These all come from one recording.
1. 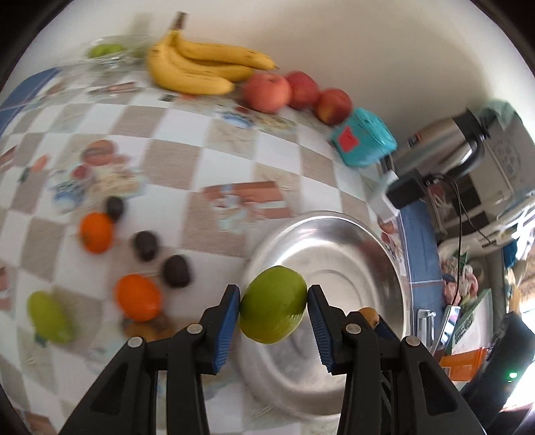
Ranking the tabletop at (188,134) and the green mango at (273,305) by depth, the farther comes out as the tabletop.
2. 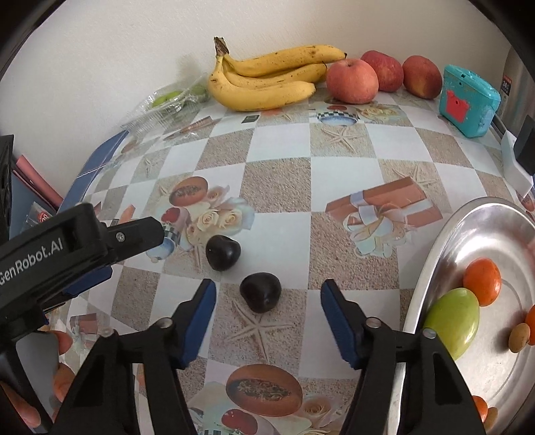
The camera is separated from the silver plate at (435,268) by 3.5 inches.
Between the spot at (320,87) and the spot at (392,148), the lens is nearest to the spot at (392,148).
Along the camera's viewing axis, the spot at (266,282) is 5.0 inches out.
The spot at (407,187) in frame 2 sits 5.8 inches from the camera.
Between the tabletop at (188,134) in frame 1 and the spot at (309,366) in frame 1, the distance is 12.1 inches.
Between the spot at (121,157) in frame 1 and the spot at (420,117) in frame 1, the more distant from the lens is the spot at (420,117) in frame 1.
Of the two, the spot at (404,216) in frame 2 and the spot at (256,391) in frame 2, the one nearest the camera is the spot at (256,391) in frame 2.
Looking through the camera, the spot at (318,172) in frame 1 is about 11.3 inches away.
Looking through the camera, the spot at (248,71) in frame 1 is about 10.5 inches away.
